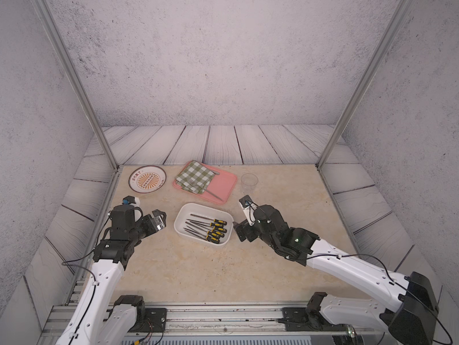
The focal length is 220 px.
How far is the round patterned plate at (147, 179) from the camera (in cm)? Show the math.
Physical span ≈ 20.2 cm
Opposite edges: (128, 179), (166, 179)
Apparent span = 166 - 128 = 38 px
Distance from the camera = focal length × physical span / apparent span = 220 × 20.2 / 38 = 116.9 cm
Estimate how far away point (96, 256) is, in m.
0.53
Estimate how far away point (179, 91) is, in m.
0.95
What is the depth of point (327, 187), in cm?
119.5
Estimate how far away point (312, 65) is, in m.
0.87
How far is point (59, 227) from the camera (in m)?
0.81
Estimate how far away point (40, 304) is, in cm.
71.8
